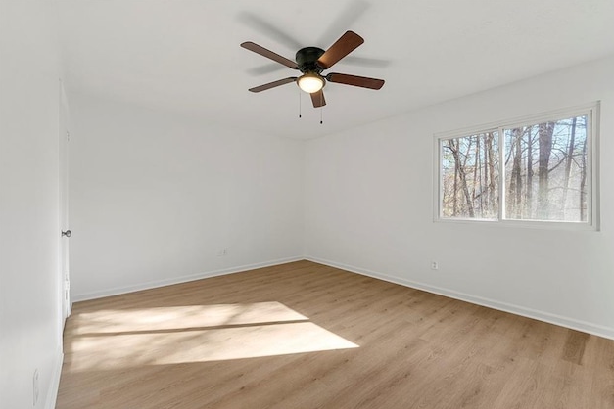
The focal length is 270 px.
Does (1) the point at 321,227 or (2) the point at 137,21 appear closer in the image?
(2) the point at 137,21

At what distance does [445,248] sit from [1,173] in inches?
154

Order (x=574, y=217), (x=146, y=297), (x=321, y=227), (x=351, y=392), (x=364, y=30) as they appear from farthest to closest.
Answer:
(x=321, y=227) > (x=146, y=297) > (x=574, y=217) > (x=364, y=30) > (x=351, y=392)

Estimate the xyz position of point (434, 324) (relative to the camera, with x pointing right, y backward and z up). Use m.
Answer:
(1.28, -2.68, -1.20)

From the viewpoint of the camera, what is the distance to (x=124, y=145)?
3637 millimetres

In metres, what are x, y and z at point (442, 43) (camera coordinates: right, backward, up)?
(1.12, -2.21, 1.34)

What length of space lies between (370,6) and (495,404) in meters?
2.67

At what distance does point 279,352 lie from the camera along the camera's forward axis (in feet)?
7.15

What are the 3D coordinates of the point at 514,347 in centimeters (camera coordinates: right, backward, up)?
(174, -223, -120)

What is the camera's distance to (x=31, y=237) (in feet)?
4.14

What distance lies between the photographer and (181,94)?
3243 mm

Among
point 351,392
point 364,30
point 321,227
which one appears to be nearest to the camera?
point 351,392

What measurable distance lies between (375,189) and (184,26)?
3279 mm

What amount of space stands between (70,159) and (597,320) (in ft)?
19.1

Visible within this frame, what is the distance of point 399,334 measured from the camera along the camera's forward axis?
2478 millimetres

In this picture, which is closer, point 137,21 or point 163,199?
point 137,21

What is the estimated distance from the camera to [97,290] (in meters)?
3.41

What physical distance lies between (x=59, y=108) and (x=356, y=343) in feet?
10.3

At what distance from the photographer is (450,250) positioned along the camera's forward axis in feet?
11.3

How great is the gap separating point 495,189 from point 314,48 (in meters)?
2.64

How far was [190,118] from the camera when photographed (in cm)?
415

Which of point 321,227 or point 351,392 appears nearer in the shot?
point 351,392

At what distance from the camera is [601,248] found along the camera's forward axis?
2.44 metres
